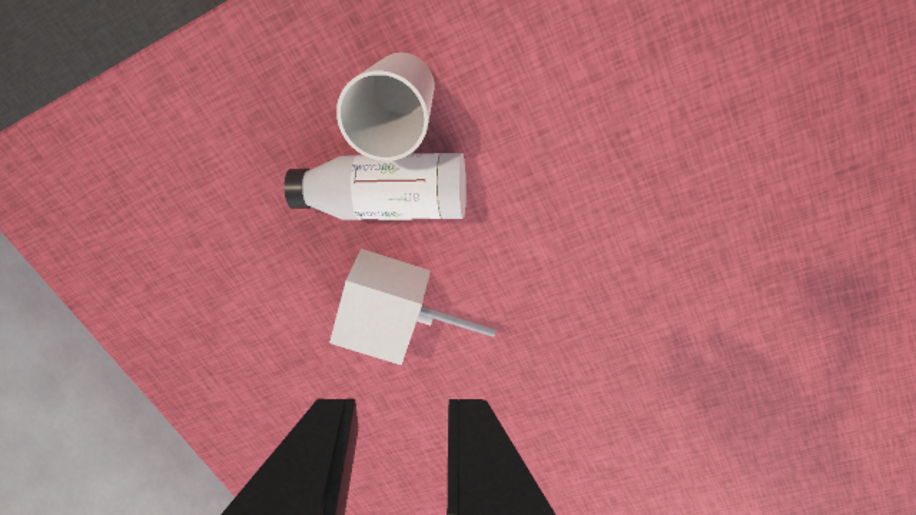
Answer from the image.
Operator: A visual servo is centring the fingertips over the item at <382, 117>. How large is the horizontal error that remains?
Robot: 7 centimetres
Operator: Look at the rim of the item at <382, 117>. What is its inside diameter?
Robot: 5 centimetres
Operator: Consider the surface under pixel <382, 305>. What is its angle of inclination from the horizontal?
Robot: 0 degrees
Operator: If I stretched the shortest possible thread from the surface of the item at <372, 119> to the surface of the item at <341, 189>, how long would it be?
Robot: 2 centimetres
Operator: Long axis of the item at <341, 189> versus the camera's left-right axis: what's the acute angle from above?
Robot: 3 degrees
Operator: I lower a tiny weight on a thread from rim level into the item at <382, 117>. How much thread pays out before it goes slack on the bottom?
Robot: 7 centimetres
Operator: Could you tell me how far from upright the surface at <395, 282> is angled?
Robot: 0 degrees
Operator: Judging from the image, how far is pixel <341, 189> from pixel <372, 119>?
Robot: 5 centimetres
